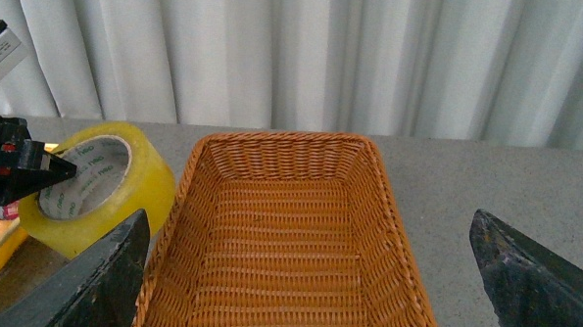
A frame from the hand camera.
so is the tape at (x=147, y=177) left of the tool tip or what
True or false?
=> true
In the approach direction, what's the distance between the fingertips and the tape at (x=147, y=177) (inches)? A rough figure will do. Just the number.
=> 7
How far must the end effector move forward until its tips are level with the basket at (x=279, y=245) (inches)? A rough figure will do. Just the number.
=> 10
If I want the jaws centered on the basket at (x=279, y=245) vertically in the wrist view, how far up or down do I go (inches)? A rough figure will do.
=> down 11
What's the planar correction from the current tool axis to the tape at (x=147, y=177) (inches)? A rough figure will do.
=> left 4 and down 5
